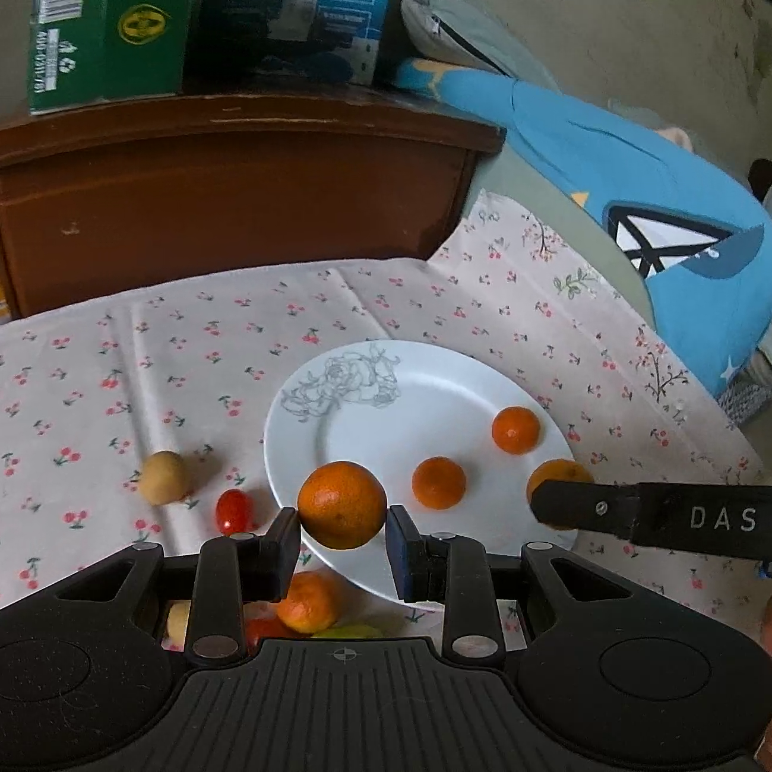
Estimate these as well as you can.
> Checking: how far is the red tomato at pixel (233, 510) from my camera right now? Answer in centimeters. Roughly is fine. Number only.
21
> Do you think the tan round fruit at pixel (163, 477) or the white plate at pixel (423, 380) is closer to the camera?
tan round fruit
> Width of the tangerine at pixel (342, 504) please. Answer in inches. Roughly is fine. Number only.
1
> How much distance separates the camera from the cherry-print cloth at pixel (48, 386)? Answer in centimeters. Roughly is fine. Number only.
26
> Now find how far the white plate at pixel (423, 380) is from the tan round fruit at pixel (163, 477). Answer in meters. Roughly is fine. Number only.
0.19
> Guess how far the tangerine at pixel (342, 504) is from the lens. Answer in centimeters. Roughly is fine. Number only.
14
